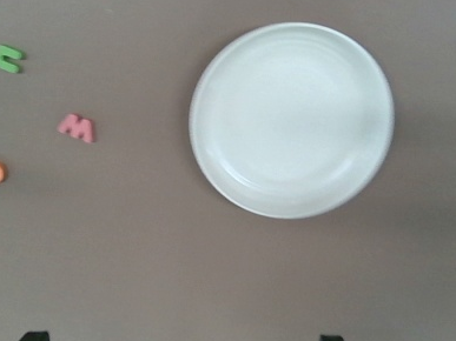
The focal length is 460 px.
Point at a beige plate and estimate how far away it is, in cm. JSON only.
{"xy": [292, 119], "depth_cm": 47.1}
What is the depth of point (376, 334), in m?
0.57
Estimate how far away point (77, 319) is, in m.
0.57
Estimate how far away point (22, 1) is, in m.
0.44
